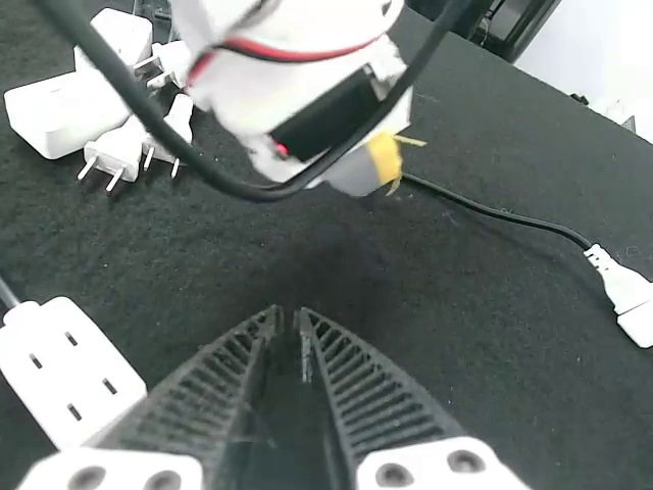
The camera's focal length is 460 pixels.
Please report the distance between the lens and the point at <443, 169>. ~27.1 centimetres.
Please estimate how far the point at <98, 298> lies from the point at <109, 123>. ~9.1 centimetres.
Depth-wise, which is further back, the point at <571, 207> or the point at <520, 357>? The point at <571, 207>.
Compare the point at <109, 123> with the point at <98, 298>: which one is closer to the camera? The point at <98, 298>.
How much distance separates the camera from the point at <66, 232>? ~18.8 centimetres.
